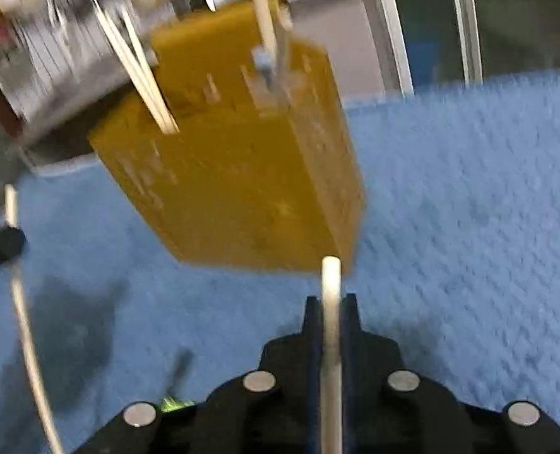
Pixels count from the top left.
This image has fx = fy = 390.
direct distance the point at (373, 38)–the point at (322, 238) (millimeters) = 1149
range the point at (261, 215) to the point at (378, 51) (millimeters) = 1163
the point at (18, 117) distance from viewpoint (millimeters) = 1377
measured depth of the point at (378, 51) (millimeters) = 1185
camera depth of the point at (322, 238) (millimeters) = 234
camera range to the point at (261, 215) (millimeters) = 236
the point at (373, 38) z distance from camera (millimeters) = 1154
depth reading for the point at (148, 234) (millimeters) = 370
